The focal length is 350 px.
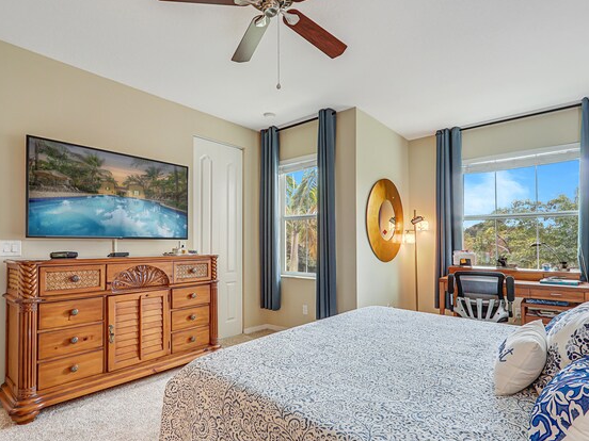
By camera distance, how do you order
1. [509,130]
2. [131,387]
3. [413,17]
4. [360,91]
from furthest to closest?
[509,130]
[360,91]
[131,387]
[413,17]

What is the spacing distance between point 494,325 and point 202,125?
11.5ft

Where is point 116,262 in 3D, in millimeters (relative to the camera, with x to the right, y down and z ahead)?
(-1445, 343, 2791)

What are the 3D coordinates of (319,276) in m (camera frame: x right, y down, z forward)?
(0.29, 0.65, 4.06)

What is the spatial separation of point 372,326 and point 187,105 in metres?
3.08

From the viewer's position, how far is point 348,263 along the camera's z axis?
3.98 metres

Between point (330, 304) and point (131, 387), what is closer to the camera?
point (131, 387)

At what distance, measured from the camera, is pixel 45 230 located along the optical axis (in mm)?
2713

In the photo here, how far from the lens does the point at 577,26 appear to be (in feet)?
8.11

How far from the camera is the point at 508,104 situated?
3899 millimetres

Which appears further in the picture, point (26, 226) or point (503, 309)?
point (503, 309)

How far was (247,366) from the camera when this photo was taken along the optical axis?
154cm

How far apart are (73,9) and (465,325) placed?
333cm

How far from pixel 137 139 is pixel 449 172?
380 centimetres

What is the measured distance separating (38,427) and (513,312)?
4209mm

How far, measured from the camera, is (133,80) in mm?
3249

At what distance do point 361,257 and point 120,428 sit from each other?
2.74 meters

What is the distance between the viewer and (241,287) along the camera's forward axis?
178 inches

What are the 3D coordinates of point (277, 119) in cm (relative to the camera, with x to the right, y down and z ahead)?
(-21, -127, 438)

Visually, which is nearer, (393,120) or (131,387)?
(131,387)

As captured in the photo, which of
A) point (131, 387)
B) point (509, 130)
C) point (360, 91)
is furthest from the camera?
point (509, 130)

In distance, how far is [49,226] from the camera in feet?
8.97

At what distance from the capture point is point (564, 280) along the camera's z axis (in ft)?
11.7
